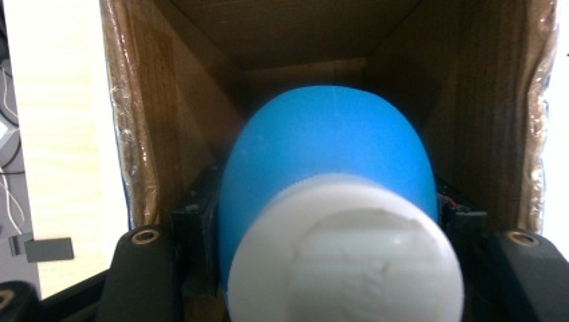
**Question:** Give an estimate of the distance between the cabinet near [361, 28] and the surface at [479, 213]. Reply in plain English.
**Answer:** I don't see a cabinet.

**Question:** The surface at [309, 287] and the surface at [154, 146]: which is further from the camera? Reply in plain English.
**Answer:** The more distant is the surface at [154, 146].

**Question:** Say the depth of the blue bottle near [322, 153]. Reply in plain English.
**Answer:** Its depth is about 6.9 cm.

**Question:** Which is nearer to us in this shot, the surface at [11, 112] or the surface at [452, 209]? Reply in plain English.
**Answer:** That would be the surface at [452, 209].

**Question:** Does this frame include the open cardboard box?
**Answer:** yep

